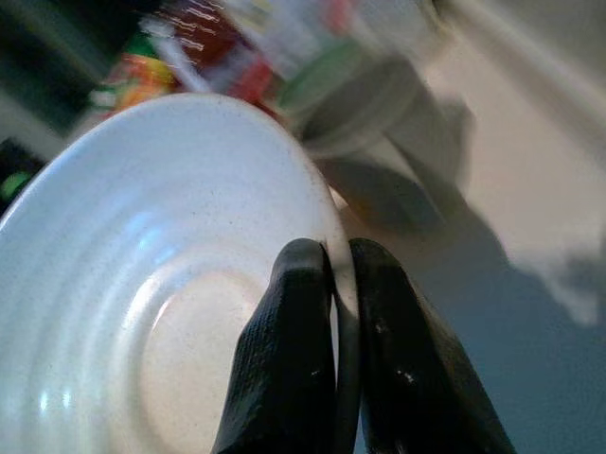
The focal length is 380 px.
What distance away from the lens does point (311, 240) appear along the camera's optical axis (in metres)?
0.087

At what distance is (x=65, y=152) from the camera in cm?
15.8

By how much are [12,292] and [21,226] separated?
0.093 ft

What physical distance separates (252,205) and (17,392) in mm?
123

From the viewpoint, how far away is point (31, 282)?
16.5 cm

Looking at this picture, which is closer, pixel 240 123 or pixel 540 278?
pixel 240 123

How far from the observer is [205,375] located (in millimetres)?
143

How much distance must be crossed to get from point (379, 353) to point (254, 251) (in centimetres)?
9.1

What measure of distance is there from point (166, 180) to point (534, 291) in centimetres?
16.4

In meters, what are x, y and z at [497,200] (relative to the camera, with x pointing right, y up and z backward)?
(0.099, 0.011, -0.195)

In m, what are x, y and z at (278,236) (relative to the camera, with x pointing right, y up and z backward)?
(-0.008, -0.005, -0.134)

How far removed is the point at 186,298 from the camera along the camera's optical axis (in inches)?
6.42

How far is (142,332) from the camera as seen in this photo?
0.169 meters

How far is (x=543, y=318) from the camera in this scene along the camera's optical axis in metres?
0.155

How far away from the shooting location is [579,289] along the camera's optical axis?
15.2cm

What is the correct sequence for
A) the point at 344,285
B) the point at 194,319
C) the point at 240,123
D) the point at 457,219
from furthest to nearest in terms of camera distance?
1. the point at 457,219
2. the point at 194,319
3. the point at 240,123
4. the point at 344,285

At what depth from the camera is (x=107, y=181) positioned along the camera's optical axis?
0.538 feet

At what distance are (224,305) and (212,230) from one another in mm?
31

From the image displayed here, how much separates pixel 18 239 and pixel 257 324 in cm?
14.6

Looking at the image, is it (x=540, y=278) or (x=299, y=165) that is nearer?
(x=299, y=165)

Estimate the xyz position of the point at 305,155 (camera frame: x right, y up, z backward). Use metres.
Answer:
(0.001, 0.017, -0.097)

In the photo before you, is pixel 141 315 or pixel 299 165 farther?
pixel 141 315

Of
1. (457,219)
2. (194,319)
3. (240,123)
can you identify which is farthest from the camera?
(457,219)
